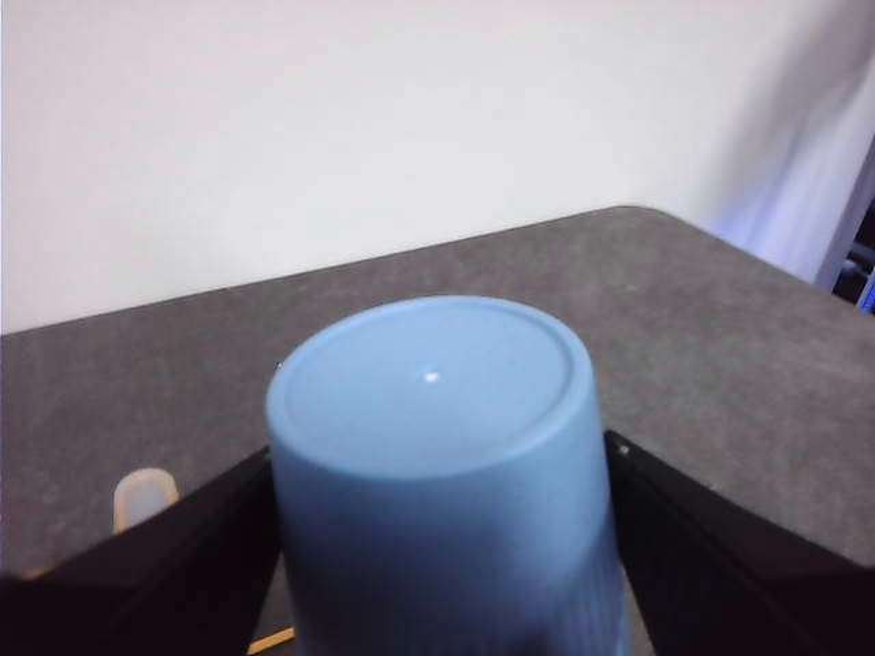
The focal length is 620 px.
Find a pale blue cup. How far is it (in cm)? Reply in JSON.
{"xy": [435, 424], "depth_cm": 9.4}
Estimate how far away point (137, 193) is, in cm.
52.5
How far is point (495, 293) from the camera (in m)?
0.645
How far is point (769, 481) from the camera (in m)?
0.448
